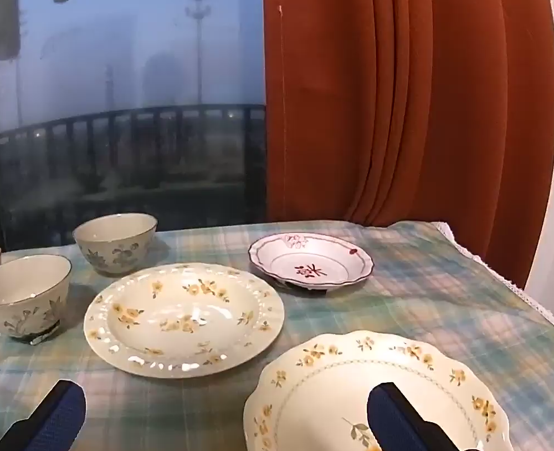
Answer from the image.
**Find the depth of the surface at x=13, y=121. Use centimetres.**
59.3 centimetres

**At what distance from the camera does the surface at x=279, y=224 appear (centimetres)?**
63.8 centimetres

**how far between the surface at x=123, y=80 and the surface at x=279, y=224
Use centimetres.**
46.3 centimetres

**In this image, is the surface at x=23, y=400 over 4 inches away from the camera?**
yes

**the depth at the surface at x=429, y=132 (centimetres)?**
63.5 centimetres

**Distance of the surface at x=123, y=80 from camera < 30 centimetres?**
no

